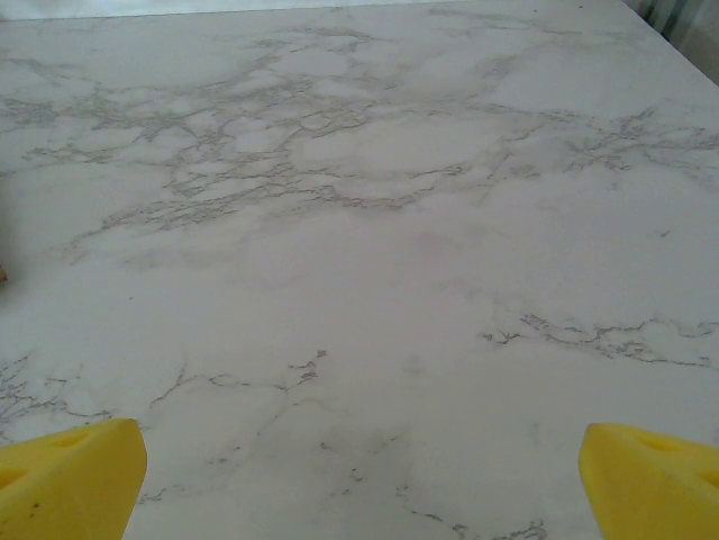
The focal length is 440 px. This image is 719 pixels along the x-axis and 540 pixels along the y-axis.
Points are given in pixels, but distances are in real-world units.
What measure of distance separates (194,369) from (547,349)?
138 mm

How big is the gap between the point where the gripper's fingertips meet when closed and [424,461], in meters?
0.064

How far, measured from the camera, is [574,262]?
20.1 centimetres

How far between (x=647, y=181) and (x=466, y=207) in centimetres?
10.2

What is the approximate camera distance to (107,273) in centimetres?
20.1

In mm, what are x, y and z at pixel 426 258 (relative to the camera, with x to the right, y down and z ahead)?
(31, -7, 204)

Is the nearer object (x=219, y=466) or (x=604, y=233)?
(x=219, y=466)

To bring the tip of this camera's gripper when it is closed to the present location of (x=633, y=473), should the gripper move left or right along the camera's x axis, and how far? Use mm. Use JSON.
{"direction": "right", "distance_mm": 48}

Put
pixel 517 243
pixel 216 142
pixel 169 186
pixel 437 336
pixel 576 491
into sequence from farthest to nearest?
pixel 216 142, pixel 169 186, pixel 517 243, pixel 437 336, pixel 576 491

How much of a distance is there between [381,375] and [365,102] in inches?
7.58

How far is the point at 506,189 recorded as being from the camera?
0.764 ft

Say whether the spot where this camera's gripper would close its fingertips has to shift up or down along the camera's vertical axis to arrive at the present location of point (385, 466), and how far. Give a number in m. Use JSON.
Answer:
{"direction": "down", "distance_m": 0.028}

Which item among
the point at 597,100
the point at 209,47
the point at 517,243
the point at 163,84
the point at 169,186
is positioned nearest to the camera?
the point at 517,243

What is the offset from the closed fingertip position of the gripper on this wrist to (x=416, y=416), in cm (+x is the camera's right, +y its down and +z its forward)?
(2.0, 1.5, 6.4)

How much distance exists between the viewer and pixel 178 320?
0.185m

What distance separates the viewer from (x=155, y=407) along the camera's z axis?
0.161 meters

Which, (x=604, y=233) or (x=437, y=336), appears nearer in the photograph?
(x=437, y=336)

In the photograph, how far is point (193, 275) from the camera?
0.655 ft

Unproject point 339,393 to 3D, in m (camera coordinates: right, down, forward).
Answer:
(-0.007, 0.044, 0.163)

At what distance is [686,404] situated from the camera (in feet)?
0.520

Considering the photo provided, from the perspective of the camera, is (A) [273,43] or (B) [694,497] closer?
(B) [694,497]

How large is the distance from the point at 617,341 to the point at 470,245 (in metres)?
0.073

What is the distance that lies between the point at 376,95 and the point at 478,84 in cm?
7.1

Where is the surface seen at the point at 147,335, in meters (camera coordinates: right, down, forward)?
(-0.086, 0.025, 0.180)

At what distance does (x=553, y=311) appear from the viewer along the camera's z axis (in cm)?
18.5

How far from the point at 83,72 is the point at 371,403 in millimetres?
326

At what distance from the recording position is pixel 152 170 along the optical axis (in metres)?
0.249
